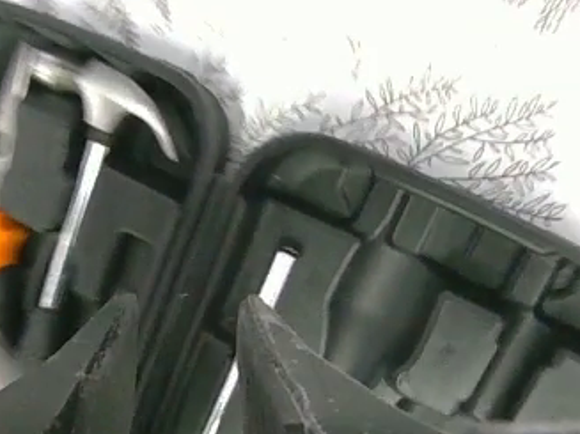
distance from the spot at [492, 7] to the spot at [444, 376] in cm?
11.9 centimetres

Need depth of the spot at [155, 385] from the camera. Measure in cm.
26.1 centimetres

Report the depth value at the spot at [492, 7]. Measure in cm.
23.5 centimetres

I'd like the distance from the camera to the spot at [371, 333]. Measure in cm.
24.7 centimetres

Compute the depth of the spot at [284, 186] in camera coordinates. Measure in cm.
24.7 centimetres

